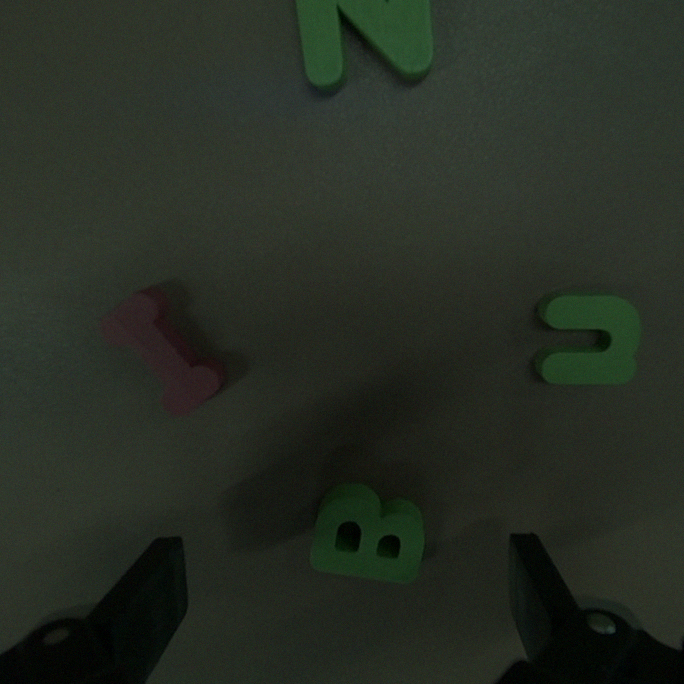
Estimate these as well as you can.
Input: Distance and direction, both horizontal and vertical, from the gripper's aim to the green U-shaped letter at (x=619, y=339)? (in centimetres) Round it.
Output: Right: 7 centimetres, up: 6 centimetres
